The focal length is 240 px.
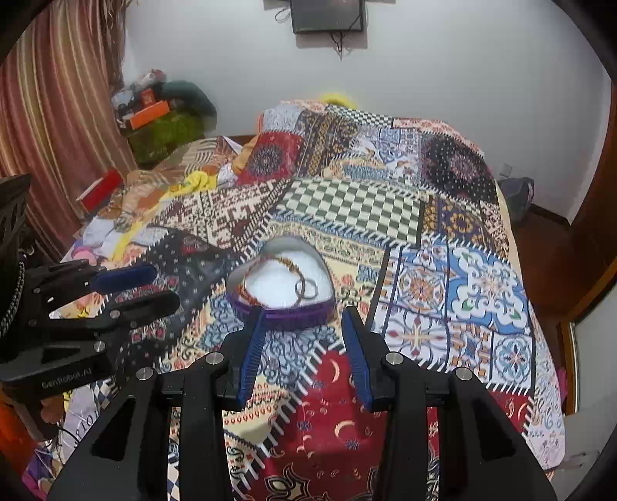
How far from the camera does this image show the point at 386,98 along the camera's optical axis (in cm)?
111.4

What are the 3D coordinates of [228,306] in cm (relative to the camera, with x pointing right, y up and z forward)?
(-7.2, -5.2, 23.0)

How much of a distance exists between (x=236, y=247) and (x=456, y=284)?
28.4 centimetres

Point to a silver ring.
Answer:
(306,289)

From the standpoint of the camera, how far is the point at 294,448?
0.12 meters

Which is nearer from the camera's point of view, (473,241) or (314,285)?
(314,285)

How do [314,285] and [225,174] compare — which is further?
[225,174]

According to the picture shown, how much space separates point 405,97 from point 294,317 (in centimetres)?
144.3

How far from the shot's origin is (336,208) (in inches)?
13.33

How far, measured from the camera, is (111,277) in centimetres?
13.8

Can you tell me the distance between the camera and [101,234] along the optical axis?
0.64m

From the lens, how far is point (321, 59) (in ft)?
3.43

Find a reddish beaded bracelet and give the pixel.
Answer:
(269, 283)

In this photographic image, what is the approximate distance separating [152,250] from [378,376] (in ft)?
1.10

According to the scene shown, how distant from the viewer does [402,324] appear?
0.22 meters

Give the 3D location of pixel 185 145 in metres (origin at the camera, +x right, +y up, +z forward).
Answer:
(-0.619, 0.588, 1.083)

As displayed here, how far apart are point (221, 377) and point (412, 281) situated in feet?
0.78

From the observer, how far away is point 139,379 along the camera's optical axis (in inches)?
2.36
